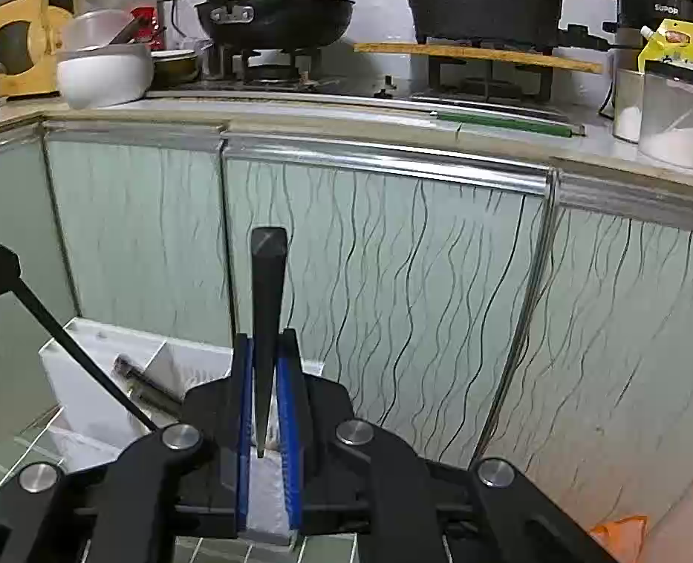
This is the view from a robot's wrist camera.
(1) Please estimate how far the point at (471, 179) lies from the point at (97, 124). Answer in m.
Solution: 0.61
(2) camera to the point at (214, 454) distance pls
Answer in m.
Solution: 0.08
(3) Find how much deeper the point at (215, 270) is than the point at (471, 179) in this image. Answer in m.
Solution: 0.21
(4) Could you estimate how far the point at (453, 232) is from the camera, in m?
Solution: 0.55
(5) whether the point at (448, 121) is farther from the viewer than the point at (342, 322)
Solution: no
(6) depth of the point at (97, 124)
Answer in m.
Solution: 0.67
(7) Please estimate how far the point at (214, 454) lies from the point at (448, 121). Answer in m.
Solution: 0.54
